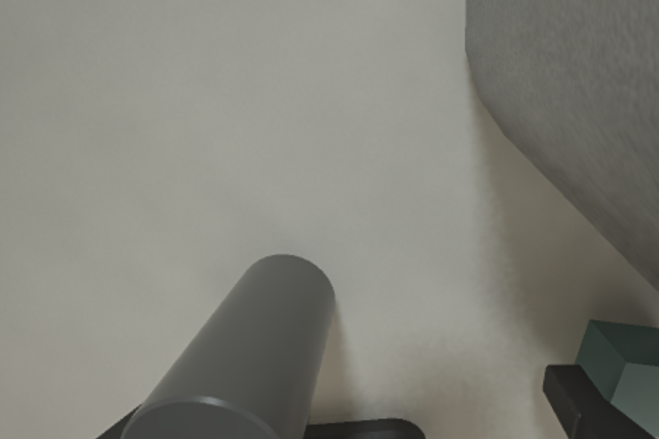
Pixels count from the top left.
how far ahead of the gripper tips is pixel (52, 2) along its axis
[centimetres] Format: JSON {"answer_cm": 1.5}
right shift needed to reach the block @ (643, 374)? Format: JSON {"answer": true}
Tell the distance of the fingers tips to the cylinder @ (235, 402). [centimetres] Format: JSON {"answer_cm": 5.4}
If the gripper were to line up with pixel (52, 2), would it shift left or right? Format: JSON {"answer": "left"}
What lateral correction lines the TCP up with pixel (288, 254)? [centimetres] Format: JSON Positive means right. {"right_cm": -2.3}
